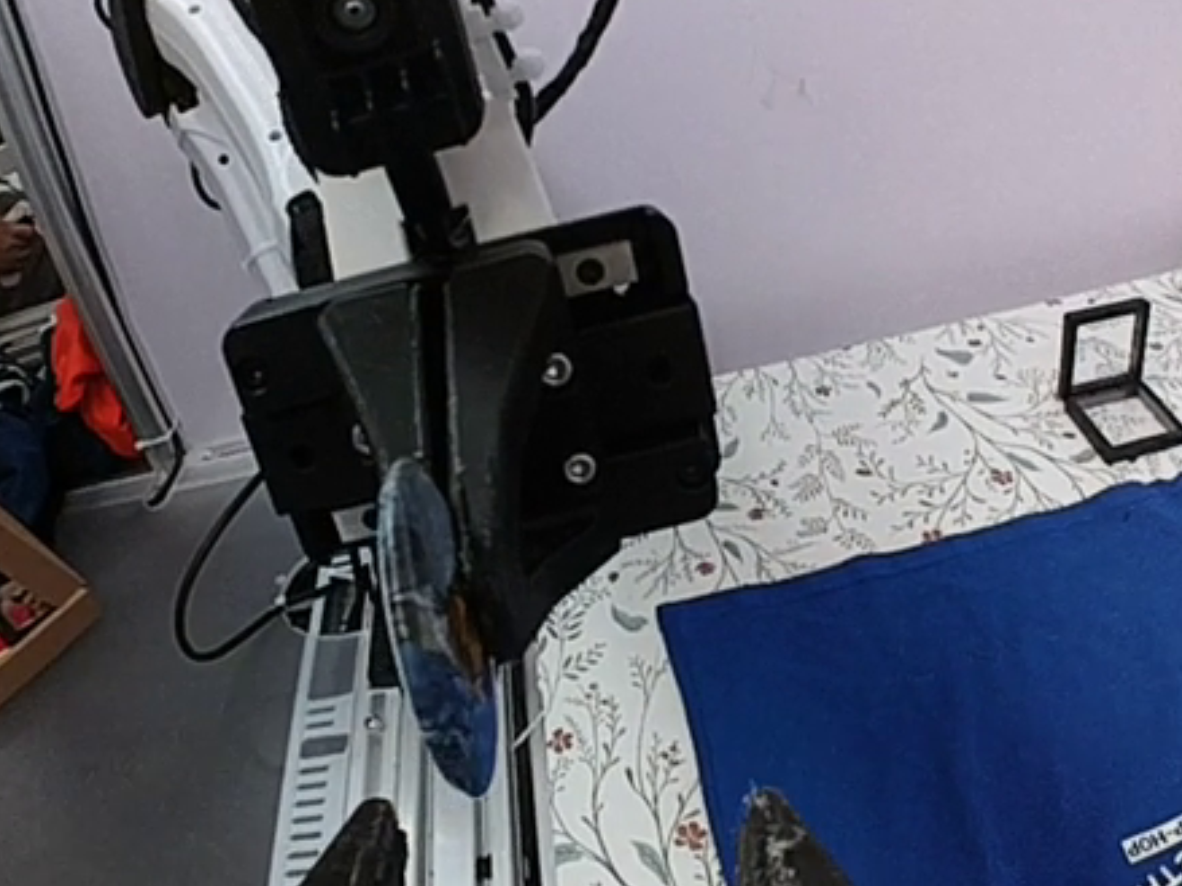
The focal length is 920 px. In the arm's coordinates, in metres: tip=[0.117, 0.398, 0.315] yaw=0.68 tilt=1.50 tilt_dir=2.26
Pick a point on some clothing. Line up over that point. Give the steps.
Clothing: pixel (1094, 739)
Going straight down, the gripper lands: below the image
Offset right in the image ≈ 0.205 m
Offset up in the image ≈ 0.175 m
Image right, in the arm's axes = (cos(yaw), sin(yaw)) = (cos(0.68), sin(0.68)) = (0.778, 0.629)
Image up, in the arm's axes = (-sin(yaw), cos(yaw)) = (-0.629, 0.778)
Move = offset right × image right + offset up × image up = 0.205 × (0.778, 0.629) + 0.175 × (-0.629, 0.778) = (0.049, 0.265) m
Target = tip + move = (0.117, 0.398) + (0.049, 0.265) = (0.166, 0.663) m
Distance to move = √(0.049² + 0.265²) = 0.269 m
Lined up before the move (within 0.02 m)? 0.269 ≥ 0.02, so no
